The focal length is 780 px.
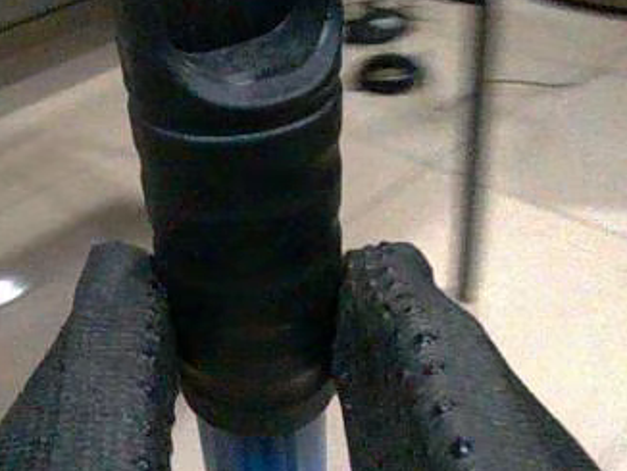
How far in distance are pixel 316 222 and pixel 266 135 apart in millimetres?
14

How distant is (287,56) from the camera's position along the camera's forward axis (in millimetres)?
79

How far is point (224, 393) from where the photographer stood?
0.10m

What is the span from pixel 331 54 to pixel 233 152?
0.01 meters

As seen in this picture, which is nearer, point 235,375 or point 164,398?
point 164,398

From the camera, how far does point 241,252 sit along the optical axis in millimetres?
86

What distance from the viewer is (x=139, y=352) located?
75mm

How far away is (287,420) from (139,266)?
31 mm

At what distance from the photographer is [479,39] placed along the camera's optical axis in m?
0.92

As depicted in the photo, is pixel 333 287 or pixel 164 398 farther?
pixel 333 287

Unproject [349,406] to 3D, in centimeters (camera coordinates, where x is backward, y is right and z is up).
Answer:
(-9.3, 0.4, -2.0)

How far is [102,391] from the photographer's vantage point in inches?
2.62

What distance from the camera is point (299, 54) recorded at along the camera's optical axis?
7.9cm

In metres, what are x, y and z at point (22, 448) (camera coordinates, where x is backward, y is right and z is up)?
(-0.061, -0.024, -0.017)

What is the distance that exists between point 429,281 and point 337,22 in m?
0.03

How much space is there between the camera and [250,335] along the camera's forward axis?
9.3cm

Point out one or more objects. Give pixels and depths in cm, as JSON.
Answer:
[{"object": "black grip", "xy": [227, 127], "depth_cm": 7.7}]
